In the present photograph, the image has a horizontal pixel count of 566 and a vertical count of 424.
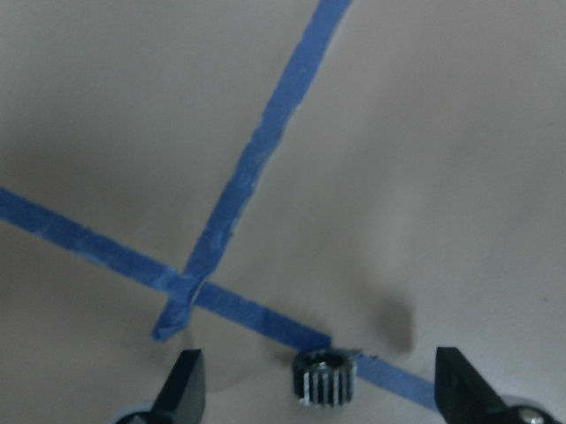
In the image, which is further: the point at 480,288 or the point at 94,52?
the point at 480,288

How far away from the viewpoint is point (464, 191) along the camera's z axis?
151 mm

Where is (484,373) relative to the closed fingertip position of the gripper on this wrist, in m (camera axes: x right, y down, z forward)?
(0.066, 0.006, 0.001)

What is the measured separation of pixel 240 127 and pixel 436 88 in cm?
7.0

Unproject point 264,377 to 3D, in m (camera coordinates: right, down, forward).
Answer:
(-0.008, 0.061, 0.154)

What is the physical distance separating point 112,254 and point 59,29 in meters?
0.076

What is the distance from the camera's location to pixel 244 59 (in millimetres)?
138

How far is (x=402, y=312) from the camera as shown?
0.508ft

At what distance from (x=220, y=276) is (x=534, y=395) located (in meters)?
0.135

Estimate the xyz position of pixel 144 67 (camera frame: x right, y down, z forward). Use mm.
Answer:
(-46, -48, 135)

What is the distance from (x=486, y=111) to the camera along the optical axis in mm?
147

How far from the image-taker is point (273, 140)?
0.466 ft

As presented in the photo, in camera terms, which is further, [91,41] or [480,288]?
[480,288]

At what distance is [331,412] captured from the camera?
0.518 feet

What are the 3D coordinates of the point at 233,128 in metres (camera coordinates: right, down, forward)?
(-0.018, -0.029, 0.140)

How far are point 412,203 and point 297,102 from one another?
0.181ft

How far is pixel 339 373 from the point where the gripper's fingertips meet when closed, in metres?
0.016

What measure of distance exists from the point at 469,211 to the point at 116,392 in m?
0.146

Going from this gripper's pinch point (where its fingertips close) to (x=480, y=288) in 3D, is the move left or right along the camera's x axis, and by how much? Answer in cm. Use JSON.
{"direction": "right", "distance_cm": 6.2}

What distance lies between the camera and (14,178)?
0.448ft

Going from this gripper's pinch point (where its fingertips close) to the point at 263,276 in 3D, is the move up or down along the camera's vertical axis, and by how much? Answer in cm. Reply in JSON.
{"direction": "up", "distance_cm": 3.5}

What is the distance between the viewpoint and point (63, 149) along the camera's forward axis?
13.7 cm

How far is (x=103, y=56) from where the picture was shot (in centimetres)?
13.4

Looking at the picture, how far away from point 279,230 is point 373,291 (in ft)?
0.140
